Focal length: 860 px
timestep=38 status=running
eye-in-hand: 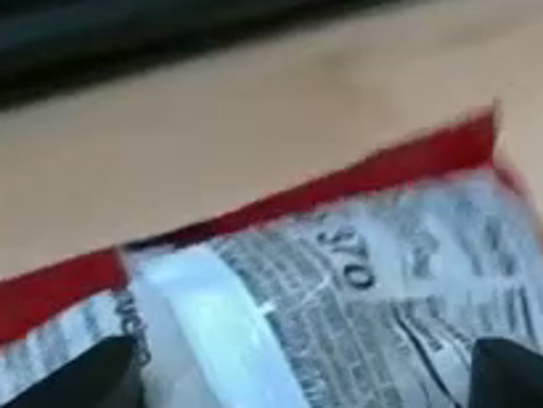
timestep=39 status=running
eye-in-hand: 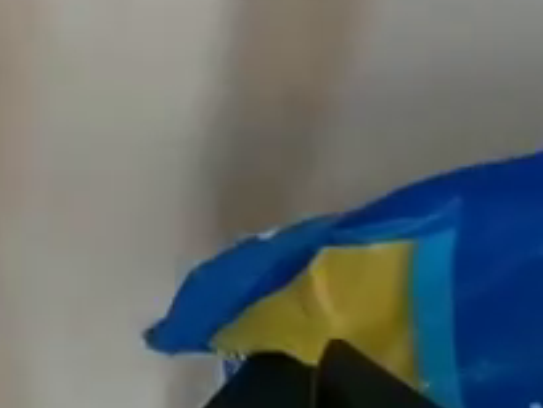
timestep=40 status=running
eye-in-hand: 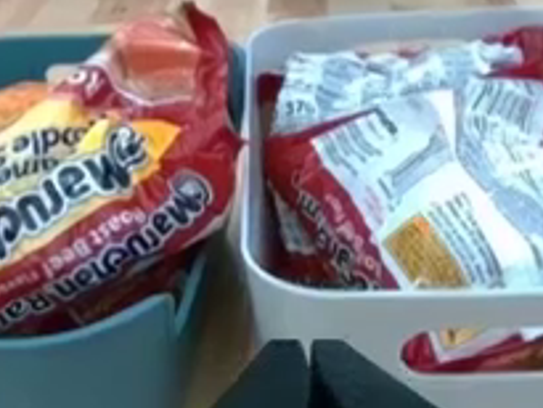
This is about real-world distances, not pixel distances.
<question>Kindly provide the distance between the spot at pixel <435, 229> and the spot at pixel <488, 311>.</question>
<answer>around 0.048 m</answer>
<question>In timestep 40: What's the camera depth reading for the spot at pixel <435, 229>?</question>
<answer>around 0.261 m</answer>
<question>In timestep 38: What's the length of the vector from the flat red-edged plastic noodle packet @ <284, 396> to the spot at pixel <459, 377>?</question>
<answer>around 0.024 m</answer>
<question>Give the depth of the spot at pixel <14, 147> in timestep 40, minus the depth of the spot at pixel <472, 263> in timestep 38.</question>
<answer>0.150 m</answer>
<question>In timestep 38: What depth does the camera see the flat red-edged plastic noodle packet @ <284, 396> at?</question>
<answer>around 0.104 m</answer>
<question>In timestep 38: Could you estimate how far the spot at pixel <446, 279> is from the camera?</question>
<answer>around 0.118 m</answer>
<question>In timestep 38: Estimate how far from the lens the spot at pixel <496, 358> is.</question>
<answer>around 0.099 m</answer>
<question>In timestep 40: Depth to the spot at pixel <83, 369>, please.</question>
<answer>around 0.211 m</answer>
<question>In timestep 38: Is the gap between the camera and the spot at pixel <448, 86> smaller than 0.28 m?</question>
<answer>yes</answer>
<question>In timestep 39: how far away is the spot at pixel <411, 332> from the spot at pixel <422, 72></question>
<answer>around 0.051 m</answer>
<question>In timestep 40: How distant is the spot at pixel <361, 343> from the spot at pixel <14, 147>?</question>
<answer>around 0.126 m</answer>
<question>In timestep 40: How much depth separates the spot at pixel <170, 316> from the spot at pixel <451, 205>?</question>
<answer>around 0.039 m</answer>
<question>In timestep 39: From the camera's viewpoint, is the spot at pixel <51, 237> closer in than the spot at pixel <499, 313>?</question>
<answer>no</answer>
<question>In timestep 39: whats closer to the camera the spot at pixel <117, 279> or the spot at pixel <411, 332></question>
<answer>the spot at pixel <411, 332></answer>
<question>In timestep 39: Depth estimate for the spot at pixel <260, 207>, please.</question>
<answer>around 0.155 m</answer>
